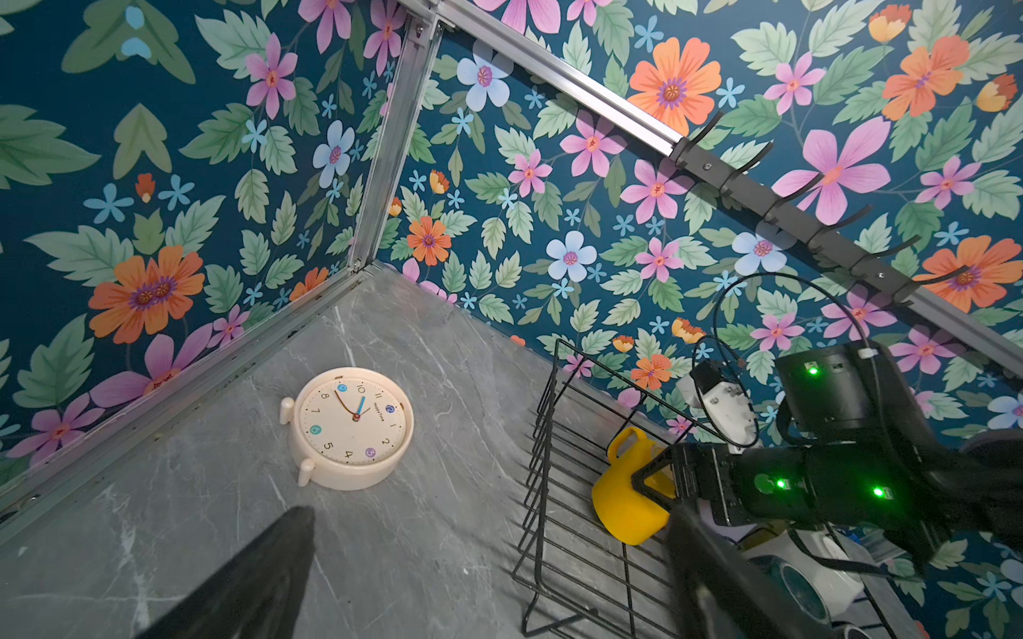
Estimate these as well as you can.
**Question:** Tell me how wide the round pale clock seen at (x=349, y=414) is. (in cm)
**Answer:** 12.7 centimeters.

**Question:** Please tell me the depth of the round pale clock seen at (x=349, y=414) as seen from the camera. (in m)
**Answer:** 0.387 meters.

